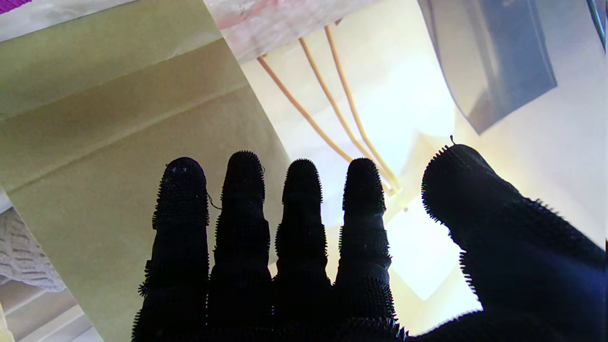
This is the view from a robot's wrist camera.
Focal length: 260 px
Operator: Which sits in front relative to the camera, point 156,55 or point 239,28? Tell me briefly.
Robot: Point 156,55 is in front.
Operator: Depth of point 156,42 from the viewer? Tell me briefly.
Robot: It's 23.3 centimetres away.
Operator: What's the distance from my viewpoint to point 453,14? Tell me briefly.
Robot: I'd say 62.7 centimetres.
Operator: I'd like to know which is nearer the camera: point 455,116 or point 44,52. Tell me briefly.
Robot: Point 44,52 is closer to the camera.
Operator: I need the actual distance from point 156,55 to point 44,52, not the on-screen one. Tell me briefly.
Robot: Straight line: 8.0 centimetres.
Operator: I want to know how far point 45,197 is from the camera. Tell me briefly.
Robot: It's roughly 19.2 centimetres from the lens.
